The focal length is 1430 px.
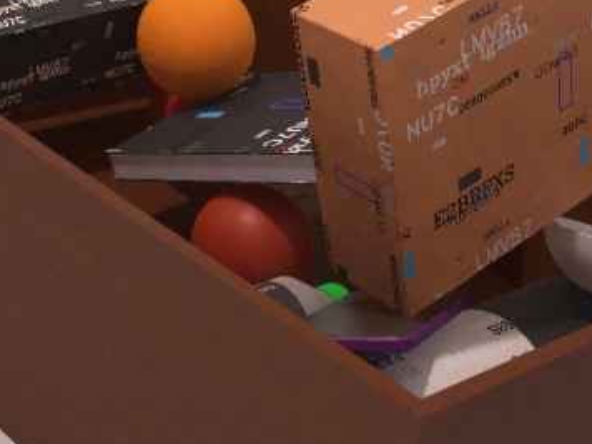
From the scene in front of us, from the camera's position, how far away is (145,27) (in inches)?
38.12

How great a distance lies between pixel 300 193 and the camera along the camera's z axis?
1.01m

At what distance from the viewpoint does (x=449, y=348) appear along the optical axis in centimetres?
73.6

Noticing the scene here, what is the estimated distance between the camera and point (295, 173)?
83.8 cm

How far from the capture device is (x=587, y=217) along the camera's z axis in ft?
3.09

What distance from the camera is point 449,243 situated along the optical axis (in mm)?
725

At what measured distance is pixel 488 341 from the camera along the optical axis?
75.0 cm

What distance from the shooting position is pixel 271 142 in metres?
0.86
